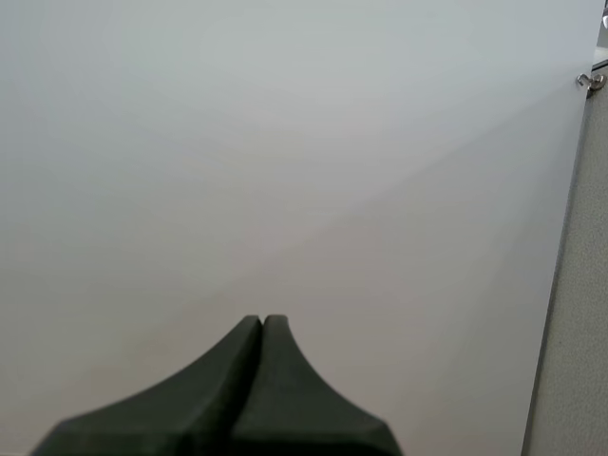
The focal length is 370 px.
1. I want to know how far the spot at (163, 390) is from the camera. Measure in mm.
Approximately 65 mm
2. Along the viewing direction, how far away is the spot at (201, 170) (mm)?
Approximately 478 mm
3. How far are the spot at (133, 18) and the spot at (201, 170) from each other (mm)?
Approximately 201 mm
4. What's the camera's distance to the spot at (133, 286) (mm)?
Approximately 491 mm
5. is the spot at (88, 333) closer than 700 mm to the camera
Yes
